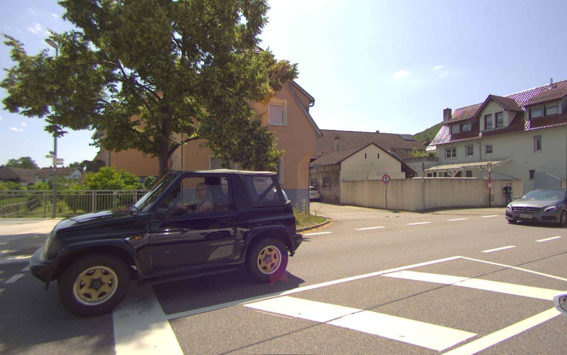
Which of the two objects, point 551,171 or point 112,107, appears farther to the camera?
point 551,171

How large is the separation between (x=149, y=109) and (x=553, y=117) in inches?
1321

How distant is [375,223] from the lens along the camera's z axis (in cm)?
1149

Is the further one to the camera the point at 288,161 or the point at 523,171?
the point at 523,171

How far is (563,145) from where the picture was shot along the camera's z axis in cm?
2593

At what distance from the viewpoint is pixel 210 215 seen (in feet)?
12.7

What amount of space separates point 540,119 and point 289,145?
2629cm

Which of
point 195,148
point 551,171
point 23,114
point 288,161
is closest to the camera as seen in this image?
point 23,114

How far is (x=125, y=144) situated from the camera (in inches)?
376

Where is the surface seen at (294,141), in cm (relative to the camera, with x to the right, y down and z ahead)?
(54, -215, 1716)

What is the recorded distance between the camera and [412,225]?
10.6 metres

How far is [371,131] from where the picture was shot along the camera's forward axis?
47.9 meters

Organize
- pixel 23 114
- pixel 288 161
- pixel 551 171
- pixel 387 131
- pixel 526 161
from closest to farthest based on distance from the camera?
1. pixel 23 114
2. pixel 288 161
3. pixel 551 171
4. pixel 526 161
5. pixel 387 131

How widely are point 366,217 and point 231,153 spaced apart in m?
6.97

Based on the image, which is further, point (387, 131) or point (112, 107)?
point (387, 131)

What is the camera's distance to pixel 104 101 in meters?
9.95

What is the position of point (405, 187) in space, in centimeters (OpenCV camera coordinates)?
(791, 50, 1914)

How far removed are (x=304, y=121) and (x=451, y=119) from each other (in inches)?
1074

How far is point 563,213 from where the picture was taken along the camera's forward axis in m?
11.5

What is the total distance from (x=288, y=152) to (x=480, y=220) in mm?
9891

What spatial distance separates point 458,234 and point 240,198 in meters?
7.27

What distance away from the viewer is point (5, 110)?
815 centimetres

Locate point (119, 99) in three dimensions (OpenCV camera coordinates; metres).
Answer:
(-6.01, -2.77, 10.53)
